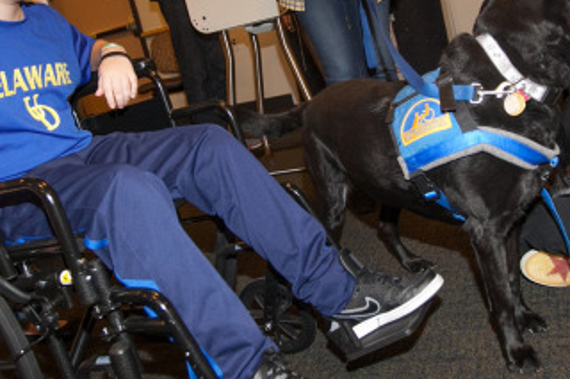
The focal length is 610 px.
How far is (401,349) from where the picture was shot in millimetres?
1900

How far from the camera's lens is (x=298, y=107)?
2.04 metres

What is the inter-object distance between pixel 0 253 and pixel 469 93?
1108mm

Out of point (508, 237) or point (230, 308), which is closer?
point (230, 308)

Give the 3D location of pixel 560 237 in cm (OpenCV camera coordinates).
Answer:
(89, 15, 195)

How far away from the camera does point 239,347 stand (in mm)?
1290

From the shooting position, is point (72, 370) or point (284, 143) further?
point (284, 143)

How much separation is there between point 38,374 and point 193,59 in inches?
137

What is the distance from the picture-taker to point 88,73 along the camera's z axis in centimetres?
177

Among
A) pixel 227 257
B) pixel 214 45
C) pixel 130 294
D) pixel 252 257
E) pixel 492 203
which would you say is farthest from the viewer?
pixel 214 45

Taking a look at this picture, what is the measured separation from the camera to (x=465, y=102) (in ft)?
4.81

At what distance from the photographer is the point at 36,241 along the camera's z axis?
139 cm

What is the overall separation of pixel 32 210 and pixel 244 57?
5.81m

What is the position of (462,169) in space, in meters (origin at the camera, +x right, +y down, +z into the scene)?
(0.45, -0.05, 1.54)

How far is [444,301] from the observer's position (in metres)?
2.10

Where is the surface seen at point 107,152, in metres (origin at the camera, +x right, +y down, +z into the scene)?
(-0.44, -0.10, 1.59)

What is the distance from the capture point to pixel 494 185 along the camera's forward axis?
1538mm

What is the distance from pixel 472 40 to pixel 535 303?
0.92 meters

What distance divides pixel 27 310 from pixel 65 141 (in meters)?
0.41

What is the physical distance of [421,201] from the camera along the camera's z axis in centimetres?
173

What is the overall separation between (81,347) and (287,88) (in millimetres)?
5964

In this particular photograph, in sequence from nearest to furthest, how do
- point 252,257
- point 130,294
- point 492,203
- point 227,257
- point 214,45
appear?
point 130,294
point 492,203
point 227,257
point 252,257
point 214,45

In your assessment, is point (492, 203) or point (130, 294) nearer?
point (130, 294)
